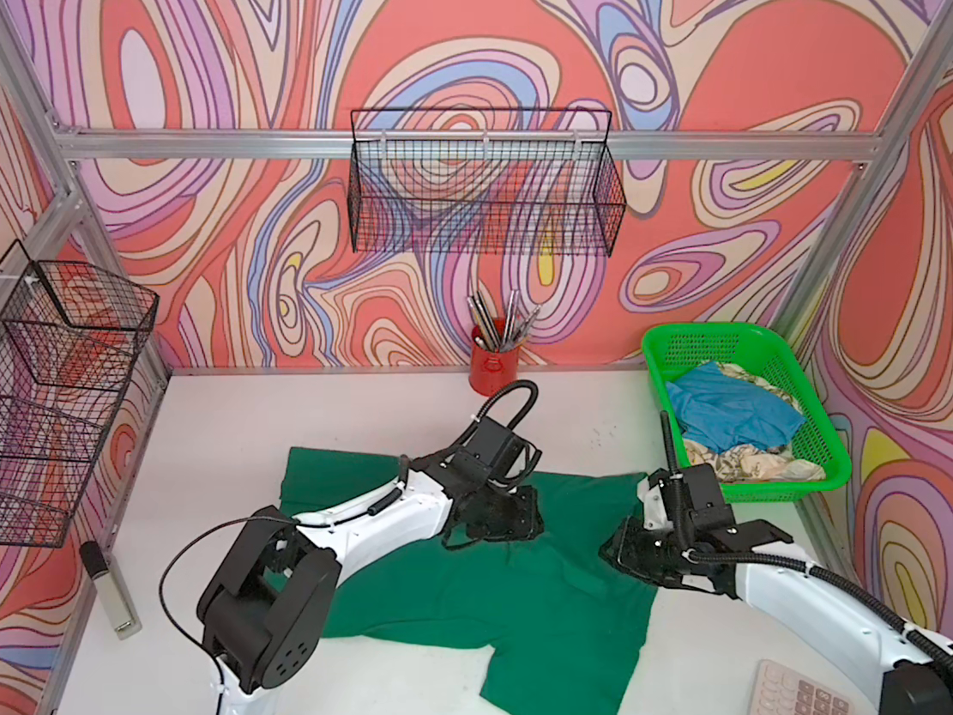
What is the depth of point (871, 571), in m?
0.982
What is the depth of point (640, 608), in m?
0.915
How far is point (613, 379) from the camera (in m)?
1.266
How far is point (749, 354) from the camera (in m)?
1.177
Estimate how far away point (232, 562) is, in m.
0.533
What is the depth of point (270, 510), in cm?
54.3
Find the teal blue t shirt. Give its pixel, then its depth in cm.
(715, 409), 111.0 cm
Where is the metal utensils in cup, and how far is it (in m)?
(497, 334), 1.176 m
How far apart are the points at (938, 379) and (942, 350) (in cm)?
3.9
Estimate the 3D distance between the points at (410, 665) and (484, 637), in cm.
11.1
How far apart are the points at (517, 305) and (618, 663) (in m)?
0.632
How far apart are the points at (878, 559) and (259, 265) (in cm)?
111.3
